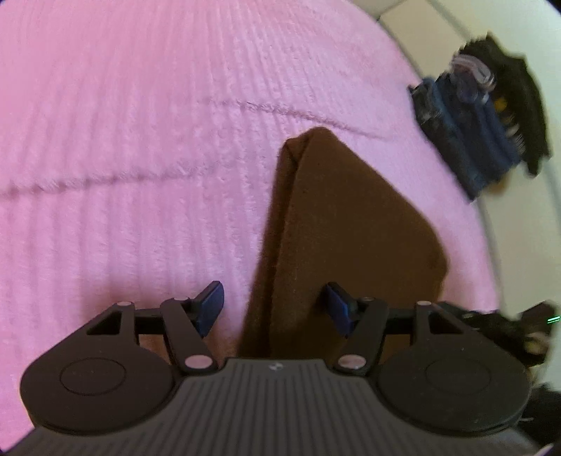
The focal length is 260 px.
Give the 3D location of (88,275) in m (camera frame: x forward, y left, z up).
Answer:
(0.110, 0.100, -0.025)

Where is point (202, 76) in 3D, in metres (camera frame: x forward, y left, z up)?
(0.191, 0.065, 0.131)

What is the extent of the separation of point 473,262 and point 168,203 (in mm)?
664

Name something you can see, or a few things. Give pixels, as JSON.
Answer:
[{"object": "brown garment", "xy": [337, 225]}]

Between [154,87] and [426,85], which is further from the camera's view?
[426,85]

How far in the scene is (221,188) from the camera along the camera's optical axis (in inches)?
6.81

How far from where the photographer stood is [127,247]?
12.7 cm

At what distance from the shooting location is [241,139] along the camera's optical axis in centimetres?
19.6

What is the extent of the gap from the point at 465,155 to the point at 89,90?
733 mm

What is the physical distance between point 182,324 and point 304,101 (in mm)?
259

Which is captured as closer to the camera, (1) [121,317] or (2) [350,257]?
(1) [121,317]

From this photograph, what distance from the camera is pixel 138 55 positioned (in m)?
0.159

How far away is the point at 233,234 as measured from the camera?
0.169m

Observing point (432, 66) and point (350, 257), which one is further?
point (432, 66)

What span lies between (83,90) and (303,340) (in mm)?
231

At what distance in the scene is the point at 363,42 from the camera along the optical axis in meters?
0.519

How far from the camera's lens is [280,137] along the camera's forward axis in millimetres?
221

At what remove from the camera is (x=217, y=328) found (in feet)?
0.464
